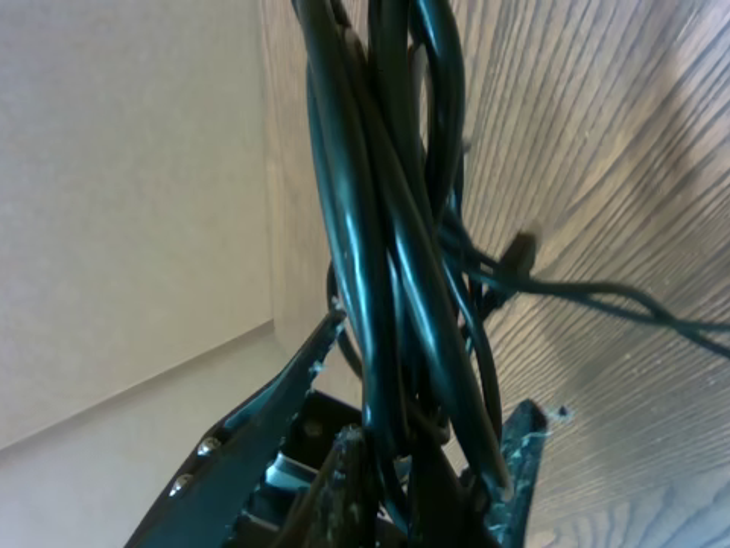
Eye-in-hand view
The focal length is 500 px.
> Is point (374, 154) less than 4 centimetres away from where the picture was taken? Yes or no?
No
> Is point (727, 469) less than 40 centimetres away from where the picture was taken? Yes or no?
Yes
> Is point (250, 34) less than 96 centimetres away from where the picture was taken? Yes or no?
Yes
> Is point (11, 99) less than 30 centimetres away from where the picture was taken? Yes or no?
No
> Is point (35, 423) less than 200 centimetres away from where the picture was taken? Yes or no?
Yes
> Is point (583, 280) less than 10 centimetres away from where the picture was taken? Yes or no?
No
